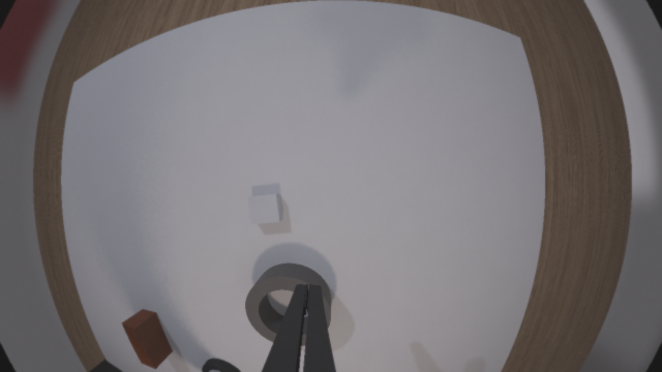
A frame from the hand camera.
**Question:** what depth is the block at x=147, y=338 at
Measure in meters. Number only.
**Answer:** 0.257

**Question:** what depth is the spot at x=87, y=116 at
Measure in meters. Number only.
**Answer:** 0.303

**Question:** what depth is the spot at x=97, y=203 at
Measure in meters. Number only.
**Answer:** 0.306

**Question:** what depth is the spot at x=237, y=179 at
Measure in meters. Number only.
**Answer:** 0.301

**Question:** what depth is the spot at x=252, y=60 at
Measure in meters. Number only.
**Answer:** 0.297

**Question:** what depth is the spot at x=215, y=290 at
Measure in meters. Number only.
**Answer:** 0.305

